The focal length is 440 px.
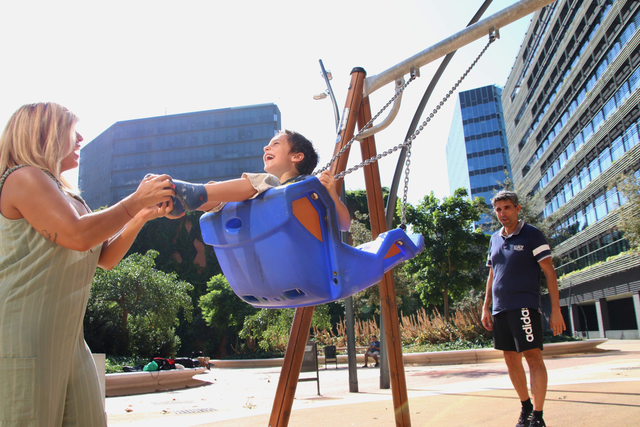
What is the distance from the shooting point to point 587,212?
3544 centimetres

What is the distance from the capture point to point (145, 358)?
21.8m

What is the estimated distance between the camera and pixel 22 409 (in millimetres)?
1338

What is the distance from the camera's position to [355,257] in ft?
6.75

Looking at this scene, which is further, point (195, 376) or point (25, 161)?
point (195, 376)

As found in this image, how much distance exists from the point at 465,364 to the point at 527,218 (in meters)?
17.1

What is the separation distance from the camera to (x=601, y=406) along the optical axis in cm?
398

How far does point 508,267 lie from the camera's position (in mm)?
3551

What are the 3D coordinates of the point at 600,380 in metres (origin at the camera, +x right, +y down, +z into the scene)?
(3.85, 2.29, 6.01)

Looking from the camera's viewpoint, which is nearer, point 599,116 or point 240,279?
point 240,279

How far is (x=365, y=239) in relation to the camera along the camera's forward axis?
21016mm

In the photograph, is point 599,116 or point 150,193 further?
point 599,116

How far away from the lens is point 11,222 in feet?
4.85

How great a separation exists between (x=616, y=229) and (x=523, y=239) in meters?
31.3

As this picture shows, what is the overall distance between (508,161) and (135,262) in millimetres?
62003

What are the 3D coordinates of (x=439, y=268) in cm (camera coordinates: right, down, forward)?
(515, 238, 1888)

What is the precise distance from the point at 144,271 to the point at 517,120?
163ft

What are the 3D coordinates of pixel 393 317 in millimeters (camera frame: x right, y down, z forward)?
(550, 782, 3301)

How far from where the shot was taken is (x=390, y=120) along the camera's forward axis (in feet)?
11.3

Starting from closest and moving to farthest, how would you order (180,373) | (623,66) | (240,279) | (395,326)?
(240,279)
(395,326)
(180,373)
(623,66)

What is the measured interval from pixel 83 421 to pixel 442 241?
18.2 m

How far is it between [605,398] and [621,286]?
30.1m

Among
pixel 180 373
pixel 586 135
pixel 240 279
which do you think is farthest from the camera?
pixel 586 135
